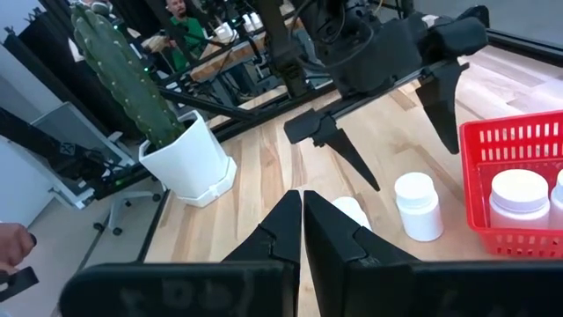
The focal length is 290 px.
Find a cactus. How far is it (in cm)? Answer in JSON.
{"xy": [110, 56], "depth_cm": 41.5}
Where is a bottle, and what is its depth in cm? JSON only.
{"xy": [417, 195], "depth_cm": 27.6}
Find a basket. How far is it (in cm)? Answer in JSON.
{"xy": [515, 142], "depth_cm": 31.8}
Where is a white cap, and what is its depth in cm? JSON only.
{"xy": [519, 193], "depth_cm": 22.7}
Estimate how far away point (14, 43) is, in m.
3.166
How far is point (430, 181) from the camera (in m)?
0.278
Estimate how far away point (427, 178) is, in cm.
28.2
